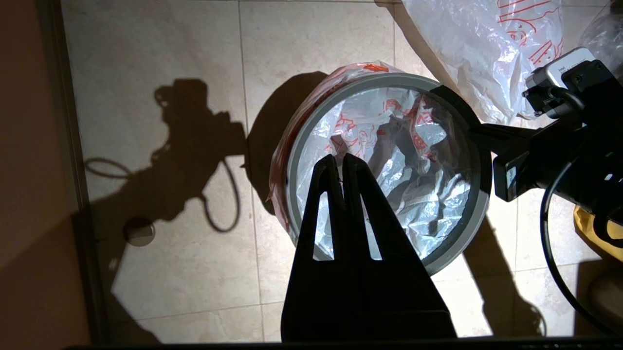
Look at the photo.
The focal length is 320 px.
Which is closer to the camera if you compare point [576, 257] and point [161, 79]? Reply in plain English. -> Point [161, 79] sits closer.
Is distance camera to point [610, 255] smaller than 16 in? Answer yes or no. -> No.
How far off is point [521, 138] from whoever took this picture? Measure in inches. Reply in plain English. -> The camera is 11.7 in from point [521, 138].
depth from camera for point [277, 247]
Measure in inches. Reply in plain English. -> It's about 26.1 in away.
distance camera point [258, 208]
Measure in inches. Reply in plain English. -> 25.5 in from the camera.
